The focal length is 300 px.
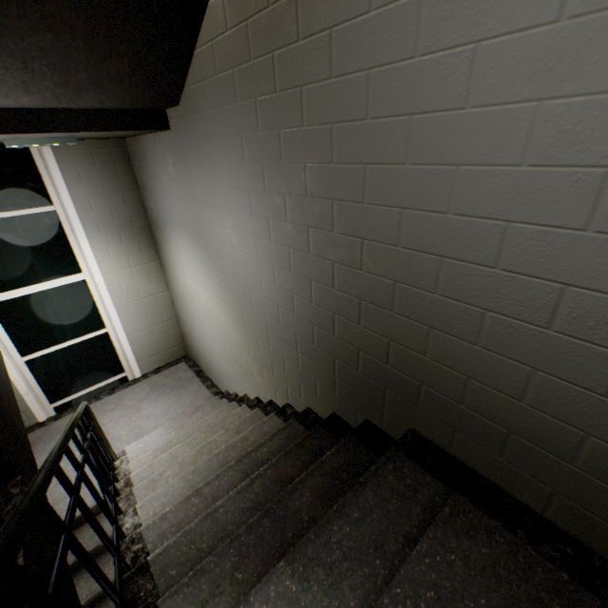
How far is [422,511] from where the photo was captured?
1.32 meters

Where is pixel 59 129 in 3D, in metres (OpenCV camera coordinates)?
(-1.80, -1.28, 2.24)

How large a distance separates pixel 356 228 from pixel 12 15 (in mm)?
1912

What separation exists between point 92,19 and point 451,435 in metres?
2.81

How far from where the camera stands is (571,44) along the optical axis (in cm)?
77

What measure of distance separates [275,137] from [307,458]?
1954 millimetres

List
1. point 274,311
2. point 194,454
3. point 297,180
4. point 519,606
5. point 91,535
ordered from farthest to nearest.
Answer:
point 91,535
point 194,454
point 274,311
point 297,180
point 519,606

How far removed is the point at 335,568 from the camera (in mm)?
1162

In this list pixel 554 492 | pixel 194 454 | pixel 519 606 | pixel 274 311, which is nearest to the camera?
pixel 519 606

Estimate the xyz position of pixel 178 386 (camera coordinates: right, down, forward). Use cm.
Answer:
(-193, 126, 466)

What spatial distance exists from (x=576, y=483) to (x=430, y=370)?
62cm

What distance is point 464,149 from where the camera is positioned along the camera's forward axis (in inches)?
40.4

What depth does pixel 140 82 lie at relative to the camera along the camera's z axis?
207 cm

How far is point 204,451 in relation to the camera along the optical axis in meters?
2.63

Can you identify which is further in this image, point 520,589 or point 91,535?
point 91,535

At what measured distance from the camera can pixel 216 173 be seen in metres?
2.36

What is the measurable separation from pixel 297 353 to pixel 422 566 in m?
1.46

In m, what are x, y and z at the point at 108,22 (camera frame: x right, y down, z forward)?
(-1.05, -1.51, 1.63)

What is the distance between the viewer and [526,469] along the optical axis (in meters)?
1.26

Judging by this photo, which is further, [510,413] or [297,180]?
[297,180]

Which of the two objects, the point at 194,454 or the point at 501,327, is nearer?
the point at 501,327

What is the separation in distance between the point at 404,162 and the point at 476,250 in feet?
1.44

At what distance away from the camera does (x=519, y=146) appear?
913 millimetres
